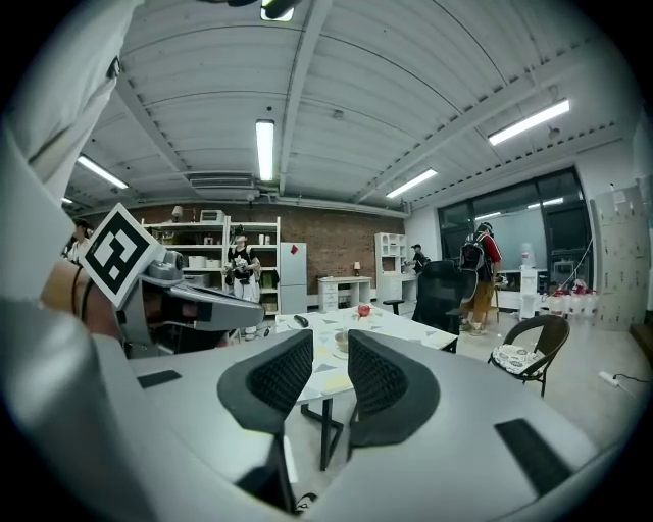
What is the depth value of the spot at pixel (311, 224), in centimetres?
Estimated at 370.5 cm.
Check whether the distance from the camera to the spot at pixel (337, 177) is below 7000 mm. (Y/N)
Y
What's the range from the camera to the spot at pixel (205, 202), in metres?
Looks like 2.934 m.
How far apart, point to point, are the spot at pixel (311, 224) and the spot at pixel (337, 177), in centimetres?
Approximately 125.3 cm.
